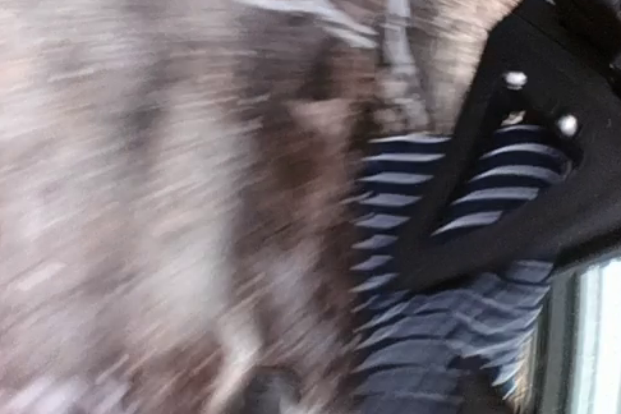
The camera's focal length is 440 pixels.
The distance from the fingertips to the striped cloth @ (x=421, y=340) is 3 cm.
